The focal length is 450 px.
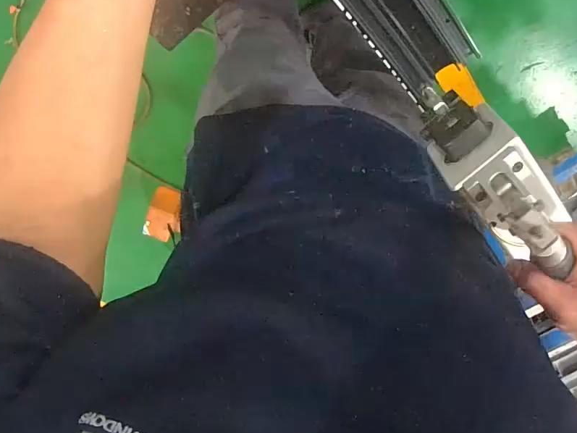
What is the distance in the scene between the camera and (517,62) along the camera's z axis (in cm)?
120.4

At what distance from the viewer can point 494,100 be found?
135.6 centimetres

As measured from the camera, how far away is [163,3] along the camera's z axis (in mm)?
377

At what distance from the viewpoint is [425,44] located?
37.0 centimetres

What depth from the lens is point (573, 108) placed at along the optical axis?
1301 mm

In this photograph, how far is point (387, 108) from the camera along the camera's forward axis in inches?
25.66

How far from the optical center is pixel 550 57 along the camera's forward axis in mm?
1161
